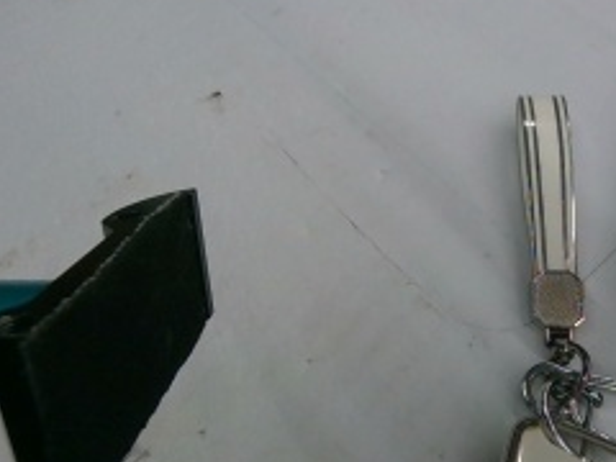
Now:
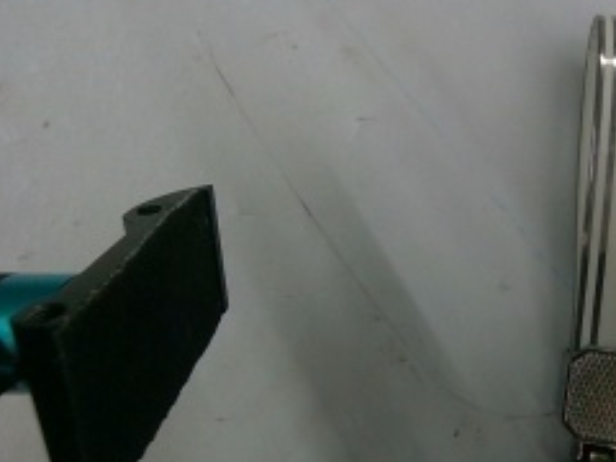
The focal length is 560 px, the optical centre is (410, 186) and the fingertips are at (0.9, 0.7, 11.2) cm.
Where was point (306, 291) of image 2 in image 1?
[359, 272]
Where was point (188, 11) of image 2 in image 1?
[262, 120]
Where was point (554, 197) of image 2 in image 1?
[510, 202]
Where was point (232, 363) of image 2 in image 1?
[313, 322]
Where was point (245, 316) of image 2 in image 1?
[319, 293]
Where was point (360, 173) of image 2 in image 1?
[387, 201]
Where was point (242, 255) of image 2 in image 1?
[314, 256]
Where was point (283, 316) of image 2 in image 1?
[345, 289]
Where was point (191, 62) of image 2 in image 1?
[266, 149]
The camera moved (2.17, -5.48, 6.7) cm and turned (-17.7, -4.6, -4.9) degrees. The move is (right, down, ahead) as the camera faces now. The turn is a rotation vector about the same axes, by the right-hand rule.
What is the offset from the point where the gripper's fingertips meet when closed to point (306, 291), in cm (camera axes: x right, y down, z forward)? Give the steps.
Same point in image 1: (359, 272)
Lens distortion: small
Without the rotation = (359, 272) rotated by (17.7, 4.6, 4.9) degrees = (405, 95)
Parallax in y = 95 − 291 = -196 px
Pixels from centre = 95 − 186 = -91 px
Depth = (focal length × move down − pixels from centre × move ahead) / parallax = (560 × (-5.48) − (-91) × 6.7) / (-196) = (-3068.8 − (-609.7)) / (-196) = -2459.1 / (-196) = 12.5 cm
Right of the camera = (x − centre x) × depth / focal length = (306 − 410) × 12.5 / 560 = -2.3 cm
Down from the camera = (y − centre y) × depth / focal length = (291 − 186) × 12.5 / 560 = 2.3 cm
From the fingertips = (right, down, depth) − fingertips = (-2.3, 2.3, 12.5) − (0.9, 0.7, 11.2) = (-3.2, 1.6, 1.3) cm
Between the fingers? no
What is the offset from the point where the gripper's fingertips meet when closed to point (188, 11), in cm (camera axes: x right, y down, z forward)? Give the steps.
Same point in image 1: (262, 120)
Lens distortion: small
Without the rotation = (262, 120) rotated by (17.7, 4.6, 4.9) degrees = (312, -77)
Parallax in x = 312 − 188 = 124 px
Pixels from centre = 312 − 410 = -98 px
Depth = (focal length × move right − pixels from centre × move ahead) / parallax = (560 × 2.17 − (-98) × 6.7) / 124 = (1215.2 − (-656.6)) / 124 = 1871.8 / 124 = 15.1 cm
Right of the camera = (x − centre x) × depth / focal length = (188 − 410) × 15.1 / 560 = -6.0 cm
Down from the camera = (y − centre y) × depth / focal length = (11 − 186) × 15.1 / 560 = -4.7 cm
From the fingertips = (right, down, depth) − fingertips = (-6.0, -4.7, 15.1) − (0.9, 0.7, 11.2) = (-6.9, -5.4, 3.9) cm
Between the fingers? no
